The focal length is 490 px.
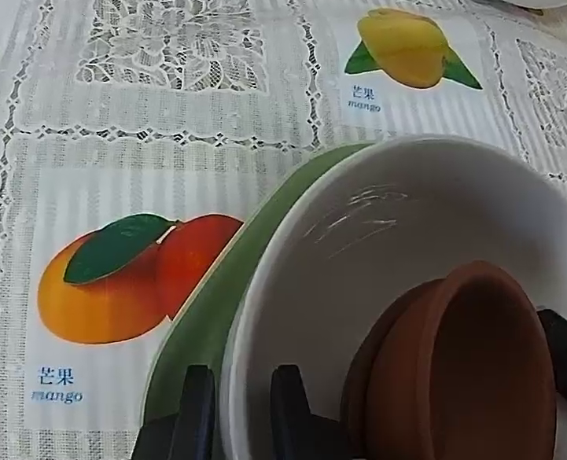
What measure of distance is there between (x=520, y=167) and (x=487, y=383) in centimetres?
5.9

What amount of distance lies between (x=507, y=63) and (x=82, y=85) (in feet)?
0.779

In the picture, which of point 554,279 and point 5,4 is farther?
point 5,4

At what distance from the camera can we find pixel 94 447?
0.132 meters

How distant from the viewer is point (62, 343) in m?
0.142

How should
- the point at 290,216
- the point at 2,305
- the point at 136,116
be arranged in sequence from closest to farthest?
the point at 290,216 → the point at 2,305 → the point at 136,116

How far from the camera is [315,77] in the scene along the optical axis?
211mm

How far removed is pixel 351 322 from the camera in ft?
0.423

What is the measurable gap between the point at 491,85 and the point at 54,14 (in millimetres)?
232

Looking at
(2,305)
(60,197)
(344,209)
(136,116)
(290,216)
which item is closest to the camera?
(290,216)

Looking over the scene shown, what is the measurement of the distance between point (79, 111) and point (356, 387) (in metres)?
0.147

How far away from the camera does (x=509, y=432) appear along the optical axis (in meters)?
0.115

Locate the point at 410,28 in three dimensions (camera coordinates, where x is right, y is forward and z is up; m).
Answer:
(0.070, 0.240, 0.109)

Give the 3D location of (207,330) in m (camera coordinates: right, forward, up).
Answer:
(-0.017, 0.109, -0.023)

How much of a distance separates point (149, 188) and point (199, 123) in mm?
35

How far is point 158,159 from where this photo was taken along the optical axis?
177 millimetres

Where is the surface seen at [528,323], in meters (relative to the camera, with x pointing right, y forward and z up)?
(0.068, 0.119, -0.024)

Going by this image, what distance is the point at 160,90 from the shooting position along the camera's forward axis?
189mm

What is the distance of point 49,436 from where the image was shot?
0.129 m

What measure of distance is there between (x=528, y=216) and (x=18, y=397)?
6.48 inches

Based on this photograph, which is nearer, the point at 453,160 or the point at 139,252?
the point at 453,160

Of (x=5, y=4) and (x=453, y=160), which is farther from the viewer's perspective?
(x=5, y=4)

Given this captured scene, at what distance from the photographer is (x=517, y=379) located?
119 millimetres
